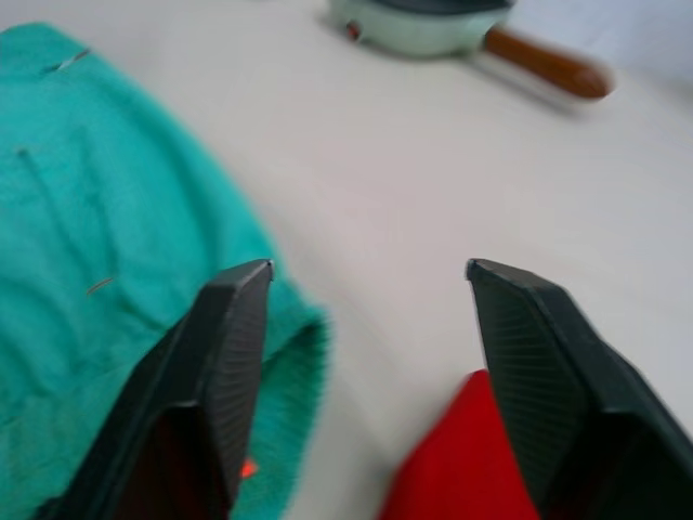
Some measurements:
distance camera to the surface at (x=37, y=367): 14.7 centimetres.
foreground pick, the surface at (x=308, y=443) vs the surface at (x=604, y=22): The surface at (x=308, y=443).
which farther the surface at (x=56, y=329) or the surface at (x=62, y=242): The surface at (x=62, y=242).
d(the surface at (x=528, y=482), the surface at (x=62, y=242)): 20.5 centimetres.
